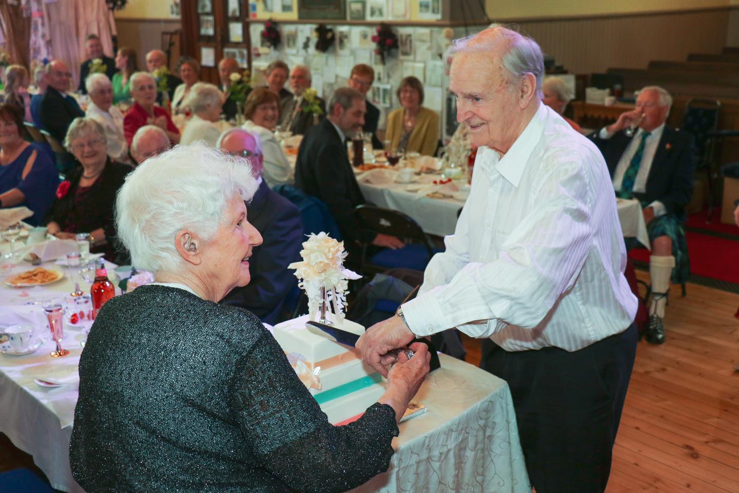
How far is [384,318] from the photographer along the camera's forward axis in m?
2.75

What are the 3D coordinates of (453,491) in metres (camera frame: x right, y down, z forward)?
(0.22, 0.65, 1.95)

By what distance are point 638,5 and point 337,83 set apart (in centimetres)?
408

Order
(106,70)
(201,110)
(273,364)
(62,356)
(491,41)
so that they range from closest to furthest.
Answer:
(273,364), (491,41), (62,356), (201,110), (106,70)

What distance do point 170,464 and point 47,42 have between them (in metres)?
10.6

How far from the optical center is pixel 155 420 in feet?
3.85

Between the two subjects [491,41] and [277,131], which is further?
[277,131]

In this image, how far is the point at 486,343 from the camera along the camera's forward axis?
2152 mm

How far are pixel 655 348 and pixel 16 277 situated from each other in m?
3.34

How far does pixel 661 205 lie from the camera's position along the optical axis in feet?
15.0

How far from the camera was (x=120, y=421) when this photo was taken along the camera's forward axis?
1206 millimetres

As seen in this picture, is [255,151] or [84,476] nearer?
[84,476]

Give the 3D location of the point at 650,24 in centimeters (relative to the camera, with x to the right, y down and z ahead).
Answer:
(377, -297, 991)

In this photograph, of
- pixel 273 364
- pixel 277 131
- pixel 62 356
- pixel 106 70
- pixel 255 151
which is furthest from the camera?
pixel 106 70

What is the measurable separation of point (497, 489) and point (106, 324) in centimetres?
127

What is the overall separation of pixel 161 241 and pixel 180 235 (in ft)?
0.11

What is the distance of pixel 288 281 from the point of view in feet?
10.3

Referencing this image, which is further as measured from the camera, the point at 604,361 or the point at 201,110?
the point at 201,110

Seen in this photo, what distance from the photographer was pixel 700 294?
198 inches

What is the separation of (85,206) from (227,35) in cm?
747

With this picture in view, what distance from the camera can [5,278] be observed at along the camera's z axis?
3115 millimetres

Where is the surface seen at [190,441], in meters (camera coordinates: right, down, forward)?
(-0.28, 0.31, 1.17)

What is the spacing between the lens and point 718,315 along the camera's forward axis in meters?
4.65
